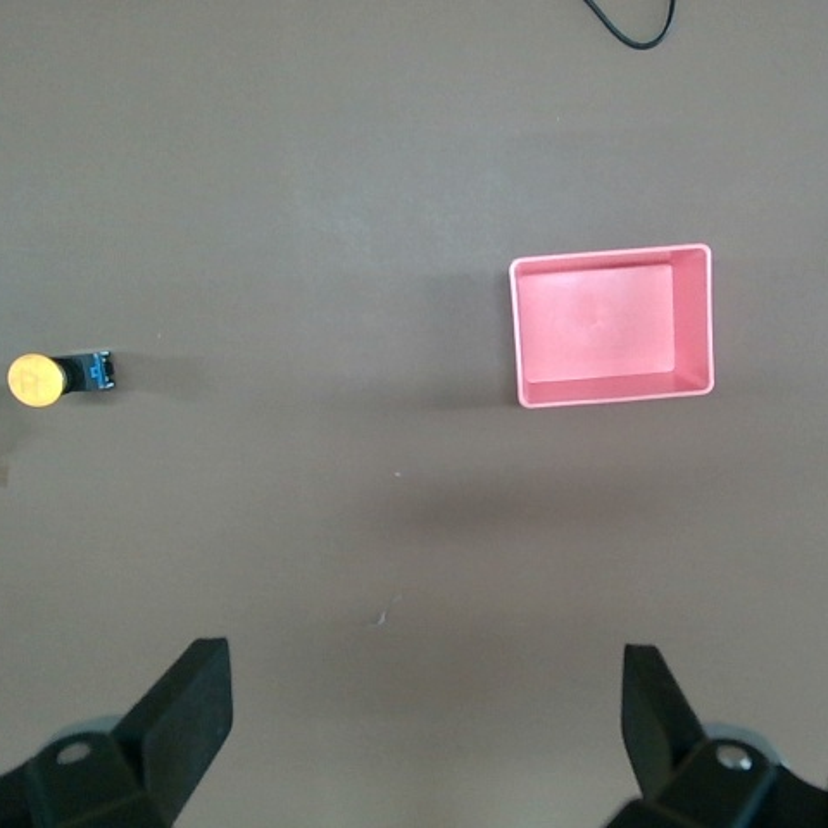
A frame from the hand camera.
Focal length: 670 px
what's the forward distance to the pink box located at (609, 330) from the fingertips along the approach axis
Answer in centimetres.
40.0
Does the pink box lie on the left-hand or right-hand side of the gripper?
right
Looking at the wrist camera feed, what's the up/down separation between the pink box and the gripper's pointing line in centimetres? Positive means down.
-8.5
